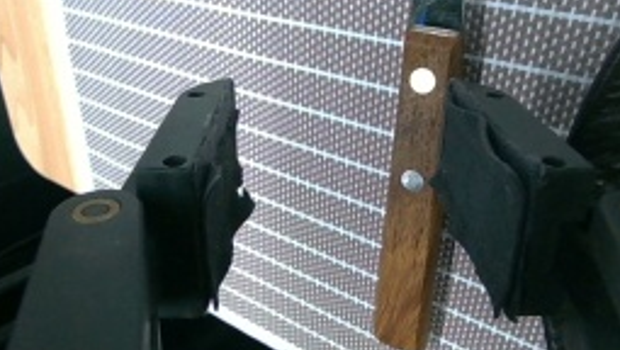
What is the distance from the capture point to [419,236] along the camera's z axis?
139 millimetres

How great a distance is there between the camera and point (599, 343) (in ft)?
0.244

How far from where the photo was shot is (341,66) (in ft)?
0.462

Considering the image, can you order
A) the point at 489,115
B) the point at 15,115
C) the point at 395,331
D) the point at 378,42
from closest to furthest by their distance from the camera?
1. the point at 489,115
2. the point at 378,42
3. the point at 395,331
4. the point at 15,115

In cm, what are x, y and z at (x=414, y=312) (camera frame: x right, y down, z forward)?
(2.9, 3.9, 15.1)

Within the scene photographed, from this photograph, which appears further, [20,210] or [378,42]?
[20,210]

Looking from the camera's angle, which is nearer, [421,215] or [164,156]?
[164,156]

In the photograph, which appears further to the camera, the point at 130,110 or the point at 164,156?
the point at 130,110

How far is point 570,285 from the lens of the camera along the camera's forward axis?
82 mm

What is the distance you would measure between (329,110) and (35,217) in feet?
3.907

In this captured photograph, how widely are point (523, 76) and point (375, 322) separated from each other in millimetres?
84

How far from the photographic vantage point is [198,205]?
3.14 inches

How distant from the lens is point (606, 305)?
73 mm

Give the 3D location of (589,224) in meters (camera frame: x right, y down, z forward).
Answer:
(0.041, 0.007, 0.078)

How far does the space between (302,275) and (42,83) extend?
18.1 centimetres

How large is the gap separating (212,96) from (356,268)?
8.8 centimetres

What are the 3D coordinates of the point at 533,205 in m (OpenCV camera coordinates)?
(0.032, 0.004, 0.077)

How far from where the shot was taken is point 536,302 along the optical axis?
0.084 metres

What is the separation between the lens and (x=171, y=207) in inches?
3.12

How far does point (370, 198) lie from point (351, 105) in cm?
2.8

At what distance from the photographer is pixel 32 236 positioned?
1.149 metres

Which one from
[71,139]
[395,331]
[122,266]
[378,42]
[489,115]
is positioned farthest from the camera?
[71,139]

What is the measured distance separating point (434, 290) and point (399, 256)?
0.75 inches
